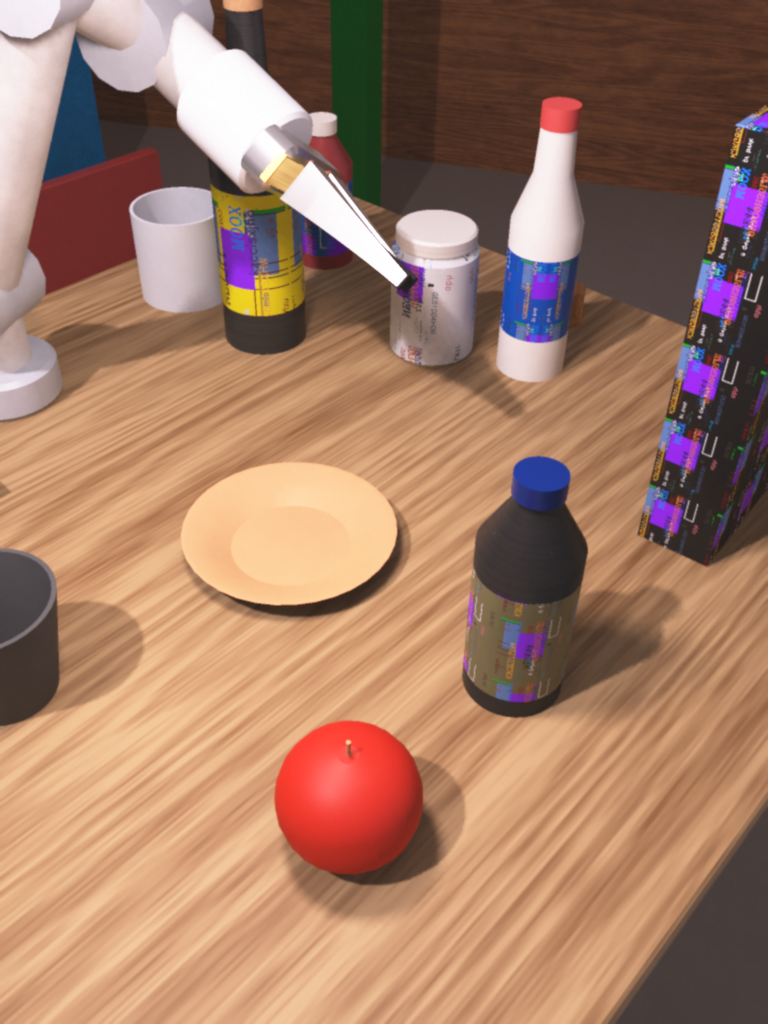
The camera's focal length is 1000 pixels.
The distance between the lens and the bottle at [543, 253] is 811 millimeters.
Along the camera's viewing axis, the mug at [177, 249] is 933 millimeters out.
The vector from the mug at [177, 249] to the jar at [439, 290] has a length of 259 millimeters.
The estimated depth of the plate at [289, 533] from the camera is 726 millimeters.
The z-distance from the camera to the jar at [439, 290] is 850 millimeters.
